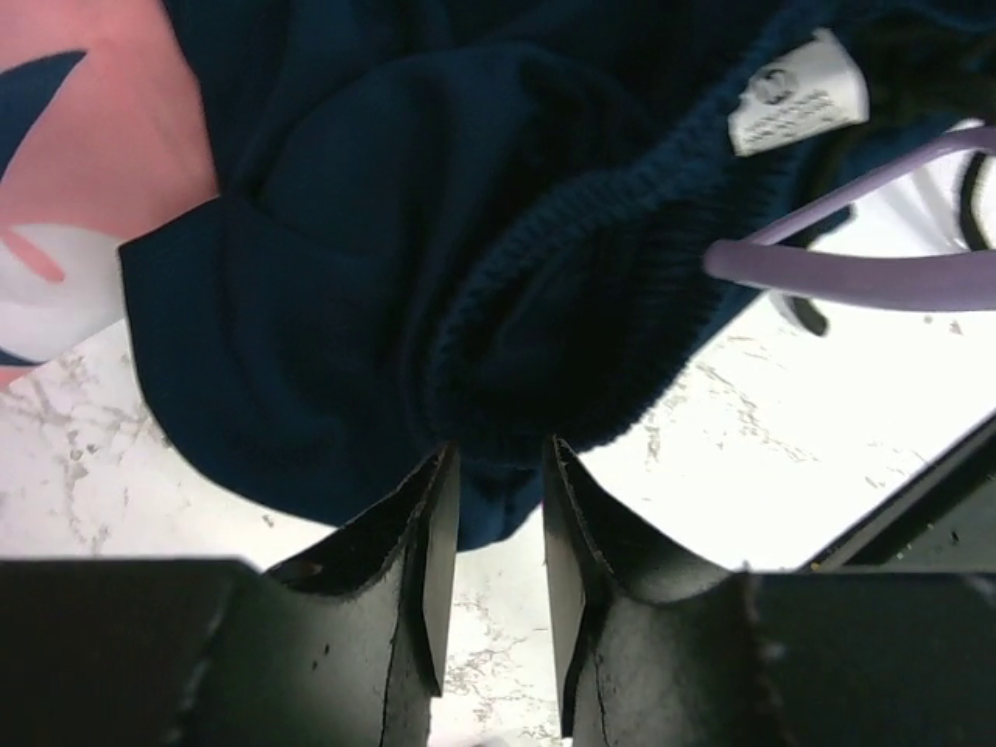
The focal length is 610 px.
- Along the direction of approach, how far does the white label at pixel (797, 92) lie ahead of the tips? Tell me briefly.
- The axial distance from the jaws to the white label at pixel (797, 92) is 7 cm.
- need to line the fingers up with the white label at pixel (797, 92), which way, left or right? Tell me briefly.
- For alignment with the white label at pixel (797, 92), the direction of travel is right.
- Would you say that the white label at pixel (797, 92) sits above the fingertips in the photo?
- Yes.
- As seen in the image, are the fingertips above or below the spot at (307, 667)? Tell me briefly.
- The fingertips appear above the spot at (307, 667) in the image.
